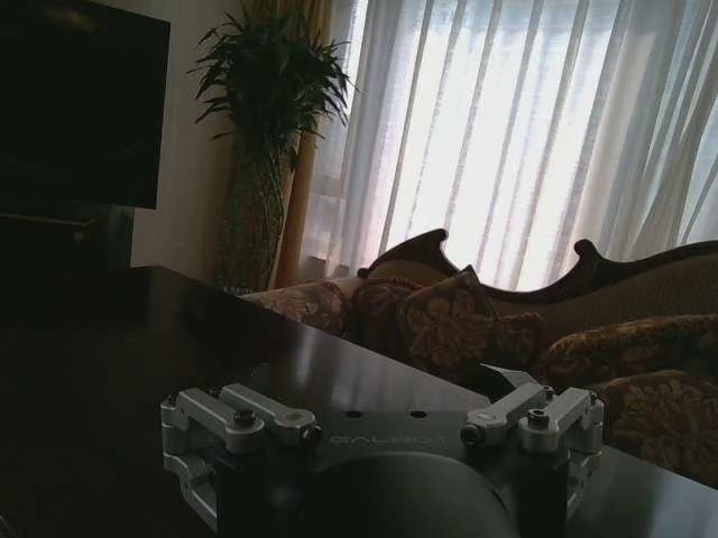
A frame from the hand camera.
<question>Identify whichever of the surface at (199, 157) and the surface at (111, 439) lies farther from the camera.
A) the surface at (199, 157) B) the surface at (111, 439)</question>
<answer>A)</answer>
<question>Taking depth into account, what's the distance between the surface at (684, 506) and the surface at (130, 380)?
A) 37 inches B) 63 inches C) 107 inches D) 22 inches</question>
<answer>D)</answer>
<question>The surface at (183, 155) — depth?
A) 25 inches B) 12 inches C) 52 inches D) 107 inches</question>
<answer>D)</answer>
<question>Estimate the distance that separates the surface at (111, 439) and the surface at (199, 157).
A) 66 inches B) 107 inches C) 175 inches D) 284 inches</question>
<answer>B)</answer>
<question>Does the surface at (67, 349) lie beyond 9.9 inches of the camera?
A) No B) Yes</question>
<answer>B)</answer>
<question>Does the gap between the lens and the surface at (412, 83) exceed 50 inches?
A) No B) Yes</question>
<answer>B)</answer>
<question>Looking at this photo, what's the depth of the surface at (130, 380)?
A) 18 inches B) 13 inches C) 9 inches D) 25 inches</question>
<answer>A)</answer>
